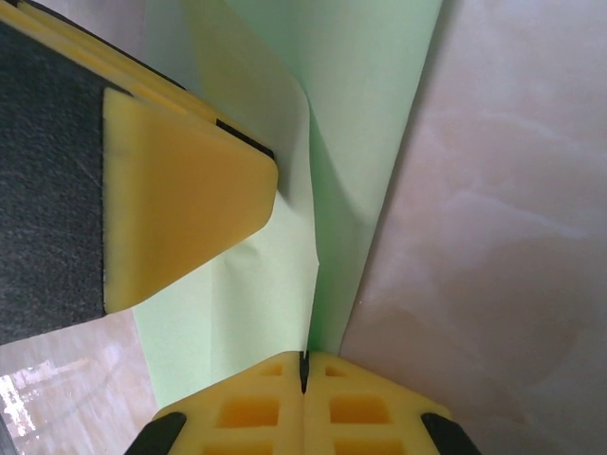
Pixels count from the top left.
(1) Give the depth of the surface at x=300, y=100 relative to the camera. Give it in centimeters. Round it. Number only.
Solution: 9
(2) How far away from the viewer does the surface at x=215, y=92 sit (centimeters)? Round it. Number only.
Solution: 11
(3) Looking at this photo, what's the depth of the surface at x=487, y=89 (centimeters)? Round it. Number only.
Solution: 6
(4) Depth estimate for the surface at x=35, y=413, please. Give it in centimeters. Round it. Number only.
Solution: 24
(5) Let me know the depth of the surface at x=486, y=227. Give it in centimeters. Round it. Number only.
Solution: 7
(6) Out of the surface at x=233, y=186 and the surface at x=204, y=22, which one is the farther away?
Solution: surface at x=204, y=22
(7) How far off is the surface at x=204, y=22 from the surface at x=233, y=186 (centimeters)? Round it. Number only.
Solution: 6
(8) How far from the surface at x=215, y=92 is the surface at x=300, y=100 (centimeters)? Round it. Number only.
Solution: 3
